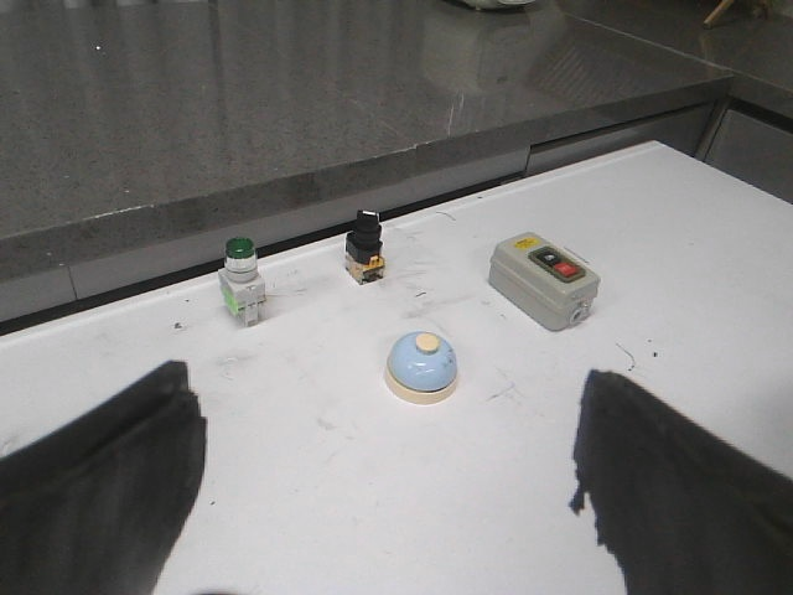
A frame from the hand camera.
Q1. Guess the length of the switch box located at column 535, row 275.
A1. 11.0 cm or so.

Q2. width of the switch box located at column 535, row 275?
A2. Looks like 6.9 cm.

